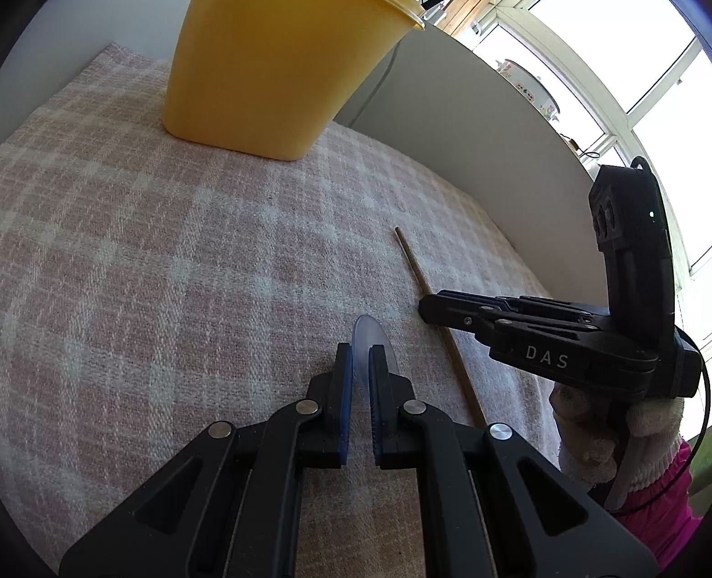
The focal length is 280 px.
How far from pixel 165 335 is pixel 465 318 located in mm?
151

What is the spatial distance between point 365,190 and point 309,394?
0.609 feet

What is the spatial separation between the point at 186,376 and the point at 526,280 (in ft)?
1.331

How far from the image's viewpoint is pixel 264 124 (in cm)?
15.4

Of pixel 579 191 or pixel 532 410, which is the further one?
pixel 579 191

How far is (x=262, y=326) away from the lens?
0.399 ft

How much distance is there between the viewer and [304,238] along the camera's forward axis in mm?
161

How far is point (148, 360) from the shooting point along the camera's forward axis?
0.084 meters

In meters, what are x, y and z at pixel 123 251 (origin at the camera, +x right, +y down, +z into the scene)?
(-0.107, -0.016, 0.095)

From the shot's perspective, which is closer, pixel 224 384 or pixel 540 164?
pixel 224 384

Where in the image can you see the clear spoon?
(363,329)

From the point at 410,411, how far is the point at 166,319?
9.9 cm

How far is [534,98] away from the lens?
22.27 inches

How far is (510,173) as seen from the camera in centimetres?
37.8

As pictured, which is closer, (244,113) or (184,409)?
(184,409)

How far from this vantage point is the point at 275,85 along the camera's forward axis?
0.129 m

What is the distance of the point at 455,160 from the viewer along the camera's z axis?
409mm

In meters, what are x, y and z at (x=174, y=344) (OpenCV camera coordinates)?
(-0.073, 0.023, 0.094)
